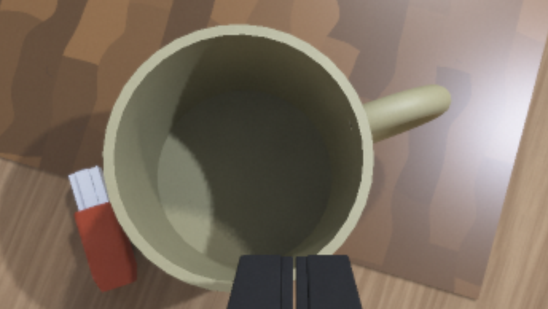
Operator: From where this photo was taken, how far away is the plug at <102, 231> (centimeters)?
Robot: 24.4 centimeters
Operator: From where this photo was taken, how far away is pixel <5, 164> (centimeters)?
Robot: 26.2 centimeters
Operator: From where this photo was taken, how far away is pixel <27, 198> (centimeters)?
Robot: 26.1 centimeters
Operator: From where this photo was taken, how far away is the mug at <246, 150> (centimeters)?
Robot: 26.0 centimeters
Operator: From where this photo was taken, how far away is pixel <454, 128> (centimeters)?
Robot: 26.7 centimeters
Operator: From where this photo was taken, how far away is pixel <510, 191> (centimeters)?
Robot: 26.6 centimeters
